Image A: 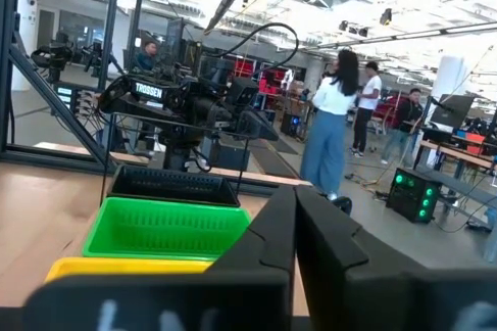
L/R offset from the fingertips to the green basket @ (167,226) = left: 12 cm
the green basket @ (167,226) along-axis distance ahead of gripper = 22 cm
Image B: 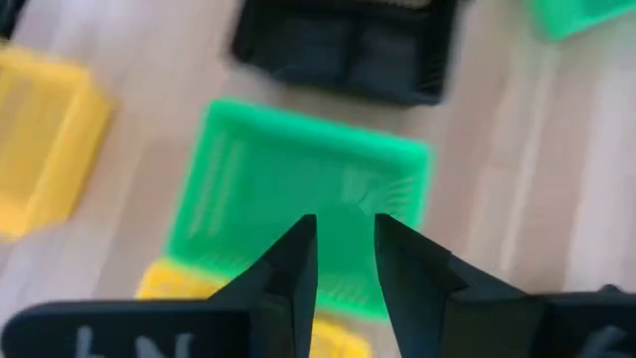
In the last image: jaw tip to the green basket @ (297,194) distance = 19 cm
